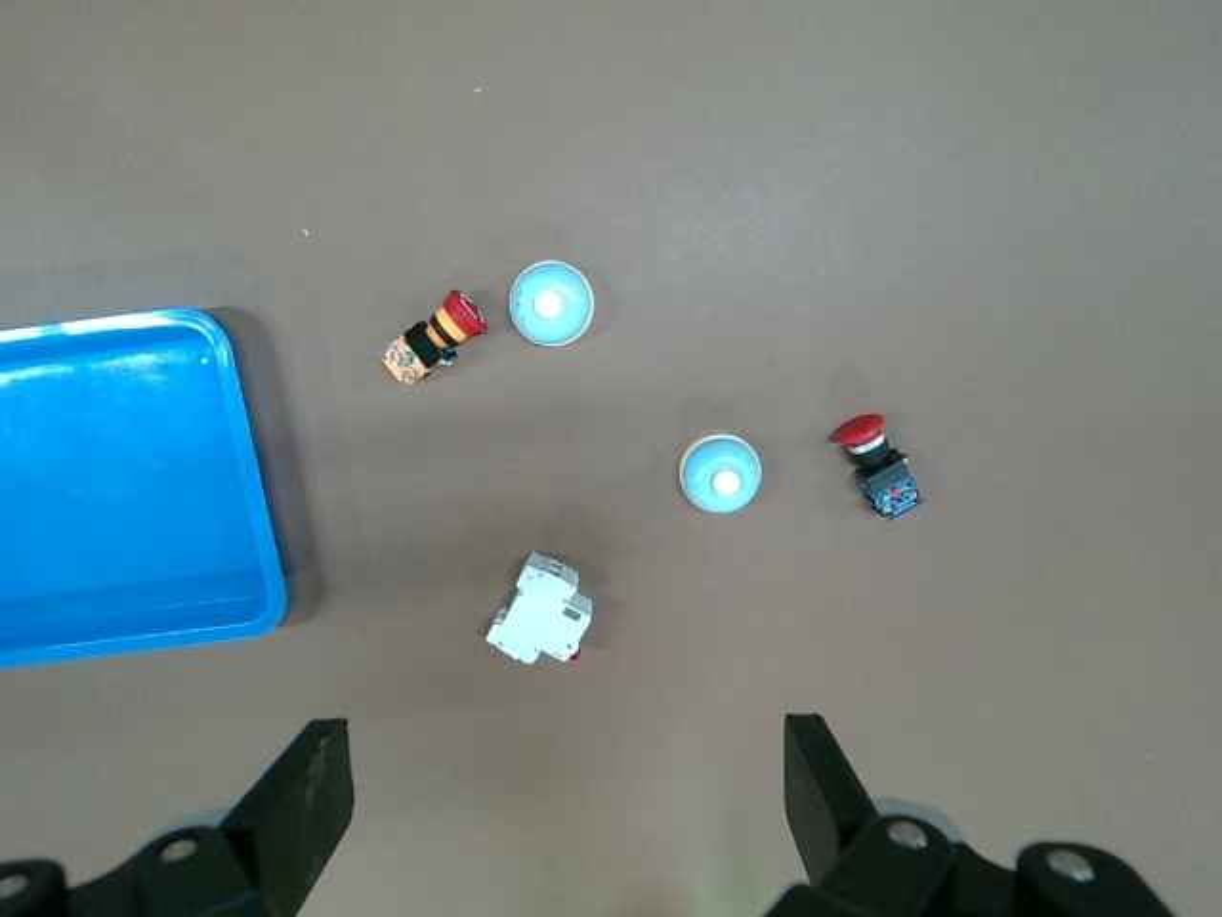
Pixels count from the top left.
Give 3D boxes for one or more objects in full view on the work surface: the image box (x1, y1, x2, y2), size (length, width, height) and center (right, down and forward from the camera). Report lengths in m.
blue round cap: [510, 260, 594, 346]; [0.059, 0.056, 0.035]; [-0.044, -0.117, 0.551] m
red and blue toy figure: [836, 415, 922, 520]; [0.084, 0.039, 0.032]; [0.208, 0.006, 0.575] m
blue round cap: [680, 434, 762, 514]; [0.060, 0.059, 0.026]; [0.086, 0.012, 0.581] m

